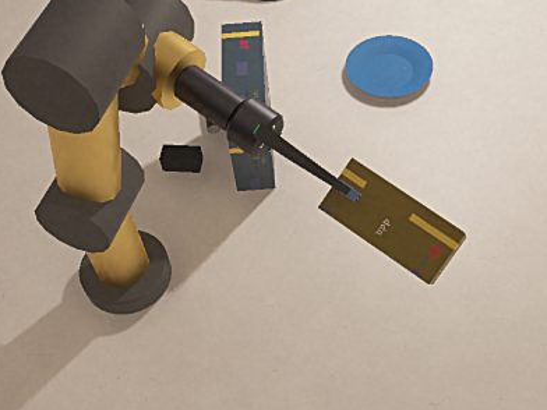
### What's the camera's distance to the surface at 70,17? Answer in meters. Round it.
0.71 m

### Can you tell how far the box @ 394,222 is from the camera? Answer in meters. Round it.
0.73 m

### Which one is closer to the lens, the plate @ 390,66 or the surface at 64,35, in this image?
the surface at 64,35

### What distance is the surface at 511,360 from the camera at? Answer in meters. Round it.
0.99 m

